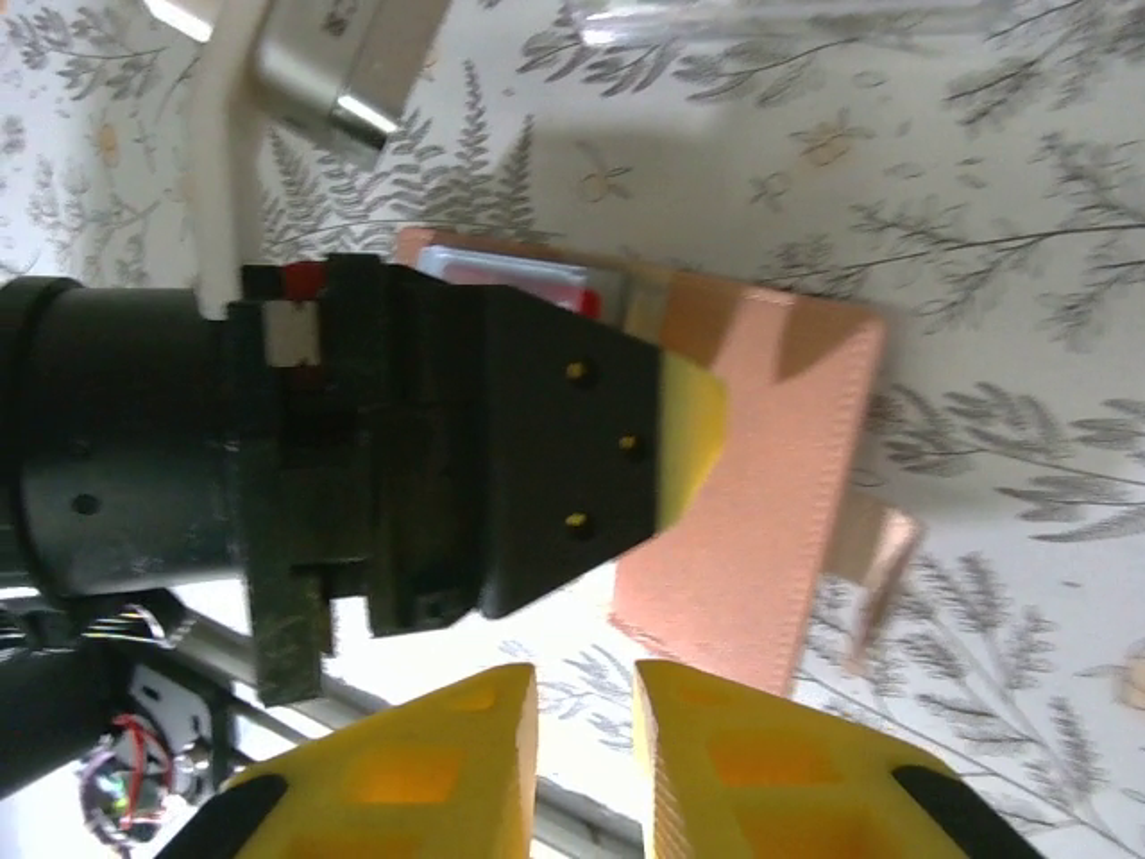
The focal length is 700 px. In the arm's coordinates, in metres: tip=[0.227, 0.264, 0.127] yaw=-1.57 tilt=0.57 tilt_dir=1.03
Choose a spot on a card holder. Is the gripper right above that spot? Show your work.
Card holder: at (770, 466)
Where the gripper would land: (757, 521)
Offset right in the image: about 0.003 m
Offset up in the image: about 0.014 m
Image right, in the arm's axes = (cos(yaw), sin(yaw)) = (cos(-1.57), sin(-1.57)) = (0.001, -1.000)
Image up, in the arm's axes = (-sin(yaw), cos(yaw)) = (1.000, 0.001)
Move = offset right * image right + offset up * image up = 0.003 * (0.001, -1.000) + 0.014 * (1.000, 0.001) = (0.014, -0.003) m
Goal = tip + move = (0.227, 0.264) + (0.014, -0.003) = (0.241, 0.261) m
Distance to move = sqrt(0.014^2 + (-0.003)^2) = 0.014 m
Lined up (within 0.02 m)? 0.014 < 0.02, so yes
